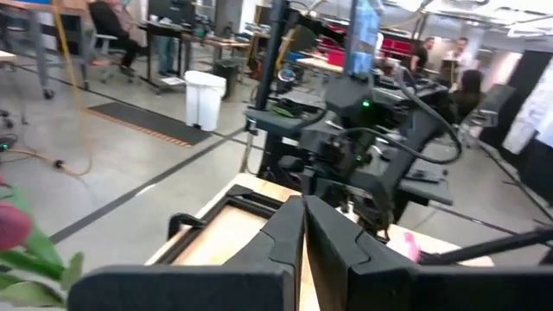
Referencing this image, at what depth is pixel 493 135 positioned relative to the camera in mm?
4758

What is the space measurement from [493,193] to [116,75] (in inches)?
222.99

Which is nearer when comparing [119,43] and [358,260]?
[358,260]

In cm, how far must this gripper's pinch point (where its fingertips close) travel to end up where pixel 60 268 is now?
26.6

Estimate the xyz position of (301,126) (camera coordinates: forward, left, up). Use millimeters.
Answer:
(1044, -85, 117)

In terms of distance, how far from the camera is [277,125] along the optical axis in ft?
3.331

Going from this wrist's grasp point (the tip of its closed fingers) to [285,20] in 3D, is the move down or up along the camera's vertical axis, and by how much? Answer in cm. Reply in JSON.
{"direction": "up", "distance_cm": 50.0}

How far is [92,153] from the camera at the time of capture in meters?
2.399

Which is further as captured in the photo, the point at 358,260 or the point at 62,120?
the point at 62,120

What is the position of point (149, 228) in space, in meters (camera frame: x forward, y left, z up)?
(1.758, 0.820, -0.444)

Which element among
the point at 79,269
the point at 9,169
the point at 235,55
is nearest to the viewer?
the point at 79,269

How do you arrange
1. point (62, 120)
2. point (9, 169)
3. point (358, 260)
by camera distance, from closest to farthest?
point (358, 260)
point (9, 169)
point (62, 120)

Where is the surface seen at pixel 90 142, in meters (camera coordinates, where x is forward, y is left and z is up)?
(2.569, 1.747, 0.148)

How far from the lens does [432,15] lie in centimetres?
459.8

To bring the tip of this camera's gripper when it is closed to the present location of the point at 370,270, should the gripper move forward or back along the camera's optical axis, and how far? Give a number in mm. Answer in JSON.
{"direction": "back", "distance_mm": 56}

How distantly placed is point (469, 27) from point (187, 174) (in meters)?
4.971

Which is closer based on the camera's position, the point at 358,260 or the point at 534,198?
the point at 358,260

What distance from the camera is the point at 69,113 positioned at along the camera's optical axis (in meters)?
2.993

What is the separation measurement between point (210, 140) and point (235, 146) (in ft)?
0.940

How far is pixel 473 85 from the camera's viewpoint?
3234mm

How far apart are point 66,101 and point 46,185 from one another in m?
1.790

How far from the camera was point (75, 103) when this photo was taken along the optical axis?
327.2cm

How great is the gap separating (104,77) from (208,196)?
349.4cm

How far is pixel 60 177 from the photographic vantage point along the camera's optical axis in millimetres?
2035

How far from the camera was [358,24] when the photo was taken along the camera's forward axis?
3.093 feet

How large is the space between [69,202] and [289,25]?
182.0cm

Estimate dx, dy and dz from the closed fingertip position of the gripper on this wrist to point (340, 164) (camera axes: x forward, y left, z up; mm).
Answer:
(299, -80, 10)
